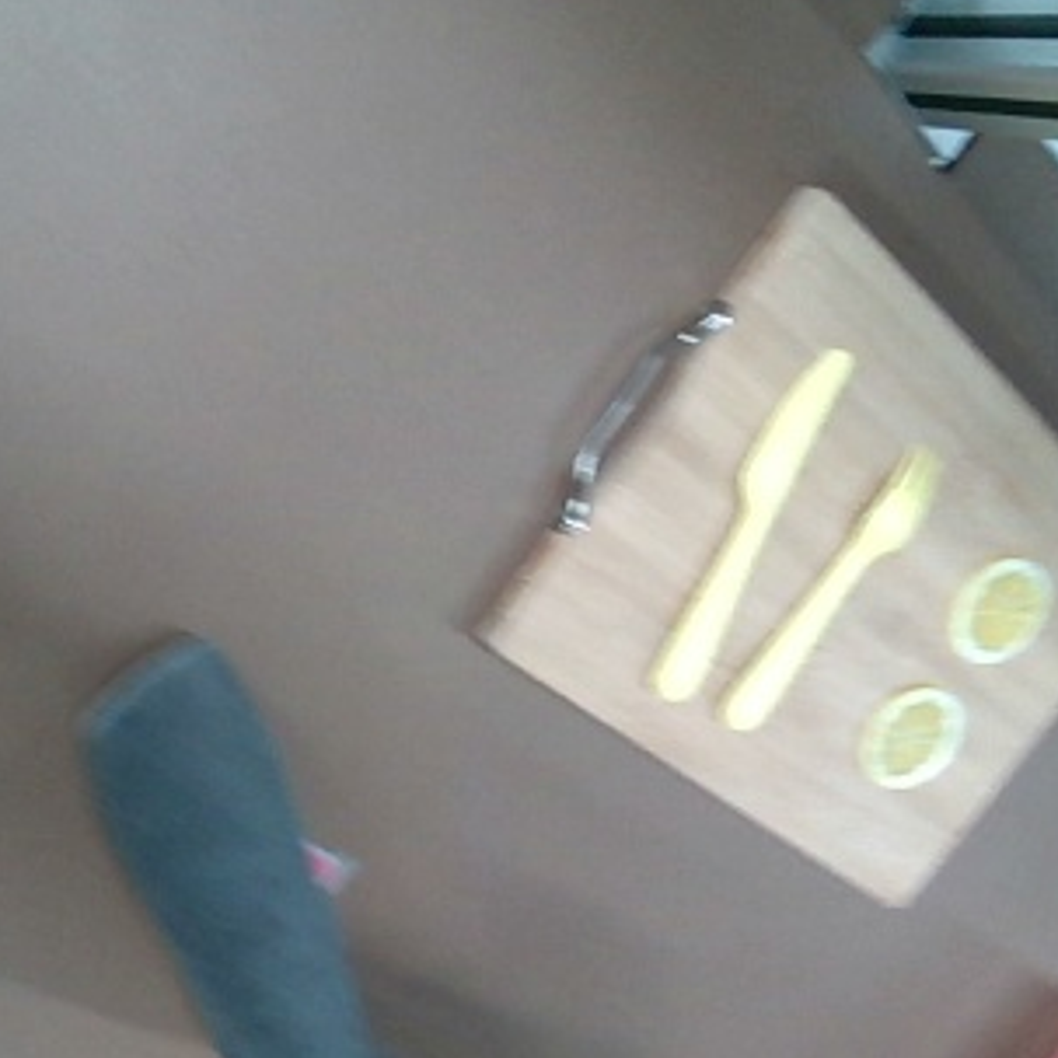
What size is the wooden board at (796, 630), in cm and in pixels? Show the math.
Real span: about 23.5 cm
Edge pixels: (689, 773), (993, 368)
Apparent span = sqrt((993 - 689)^2 + (773 - 368)^2) = 506 px
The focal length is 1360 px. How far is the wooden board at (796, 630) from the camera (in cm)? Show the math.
Distance = focal length * real span / apparent span = 1360 * 23.5 / 506 = 63.2 cm
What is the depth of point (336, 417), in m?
0.53
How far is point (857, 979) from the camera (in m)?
0.78
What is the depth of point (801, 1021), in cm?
77.9
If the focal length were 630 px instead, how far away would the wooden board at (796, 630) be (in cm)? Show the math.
Distance = focal length * real span / apparent span = 630 * 23.5 / 506 = 29.3 cm
